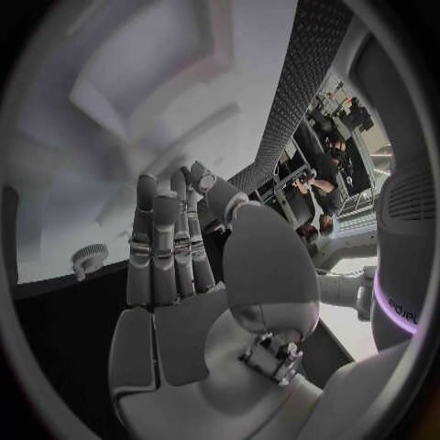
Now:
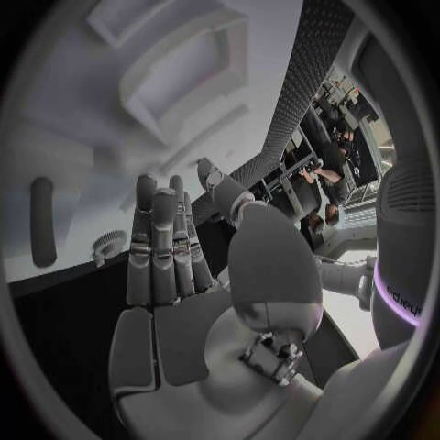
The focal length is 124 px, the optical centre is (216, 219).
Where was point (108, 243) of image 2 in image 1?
[87, 257]
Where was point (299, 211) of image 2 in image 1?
[293, 221]
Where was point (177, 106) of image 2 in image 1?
[151, 100]
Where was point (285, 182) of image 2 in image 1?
[279, 193]
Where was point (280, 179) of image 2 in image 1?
[273, 190]
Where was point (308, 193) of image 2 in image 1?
[302, 204]
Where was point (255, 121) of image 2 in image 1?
[248, 125]
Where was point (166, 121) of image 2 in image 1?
[138, 119]
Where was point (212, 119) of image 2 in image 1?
[196, 119]
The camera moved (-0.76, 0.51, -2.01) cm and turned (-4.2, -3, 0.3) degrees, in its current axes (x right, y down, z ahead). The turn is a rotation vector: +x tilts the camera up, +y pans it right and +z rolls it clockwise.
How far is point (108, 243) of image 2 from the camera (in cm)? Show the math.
In image 1: (87, 257)
Lens distortion: too large to triangulate
Estimated depth ~ 14.5 cm
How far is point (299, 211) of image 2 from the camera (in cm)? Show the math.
In image 1: (293, 221)
Lens distortion: too large to triangulate
Estimated depth ~ 110.5 cm
